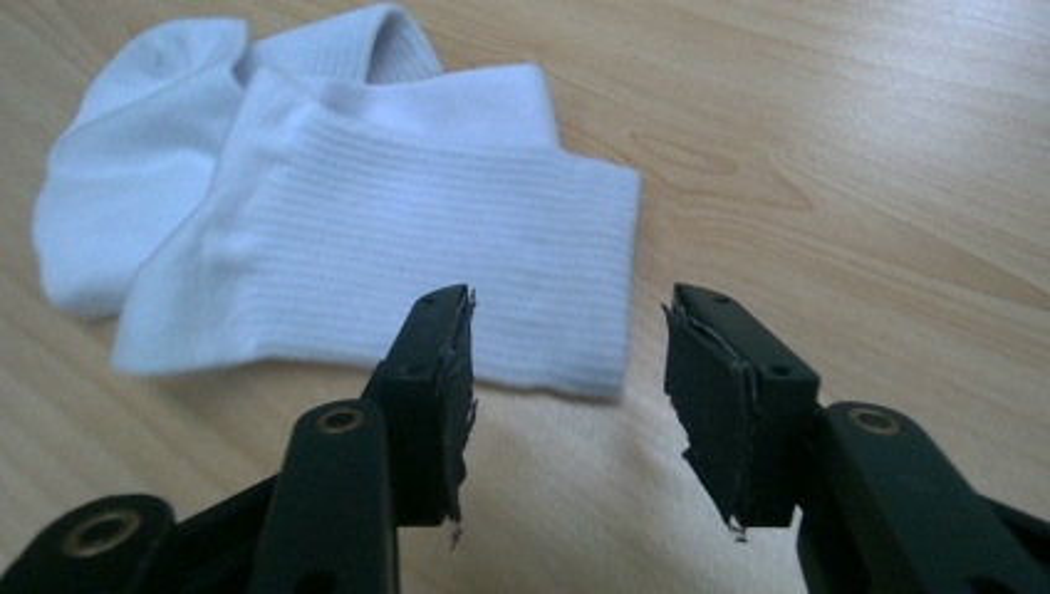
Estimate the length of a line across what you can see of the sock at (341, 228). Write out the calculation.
Actual size: about 13.4 cm
Edges: (185, 220), (631, 243)
Apparent size = sqrt((631 - 185)^2 + (243 - 220)^2) = 447 px
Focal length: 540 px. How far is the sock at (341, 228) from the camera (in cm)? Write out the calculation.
Distance = focal length * actual size / apparent size = 540 * 13.4 / 447 = 16.2 cm
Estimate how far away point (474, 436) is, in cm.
14.7
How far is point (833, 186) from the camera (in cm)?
16.9
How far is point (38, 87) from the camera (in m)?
0.220
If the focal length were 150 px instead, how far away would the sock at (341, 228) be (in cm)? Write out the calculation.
Distance = focal length * actual size / apparent size = 150 * 13.4 / 447 = 4.5 cm
